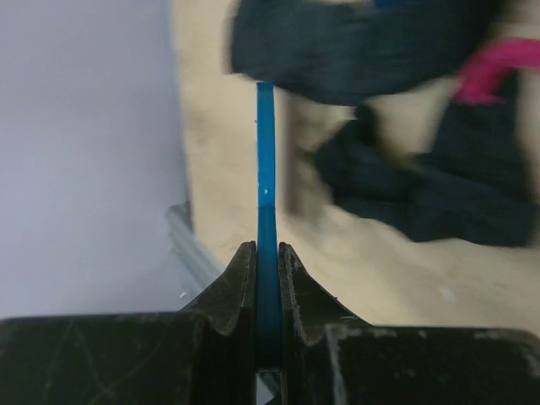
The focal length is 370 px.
Input: What's the distance from my viewpoint to the spot at pixel (x=24, y=157) in centimetres?
Output: 35 centimetres
Input: In this picture, how far from the camera is the spot at pixel (x=133, y=83) in centimetres?
Output: 38 centimetres
Input: What's the depth of the spot at pixel (x=155, y=183) in this frame in centimetres?
Output: 45 centimetres
Input: So which is further, the spot at pixel (x=76, y=154) or the spot at pixel (x=135, y=224)?
Output: the spot at pixel (x=135, y=224)
Input: The spot at pixel (x=133, y=83) and the spot at pixel (x=24, y=157): distance in centimetres?
Output: 13 centimetres
Input: What is the distance between the camera and the spot at pixel (x=329, y=248) in centimetres?
Output: 23 centimetres
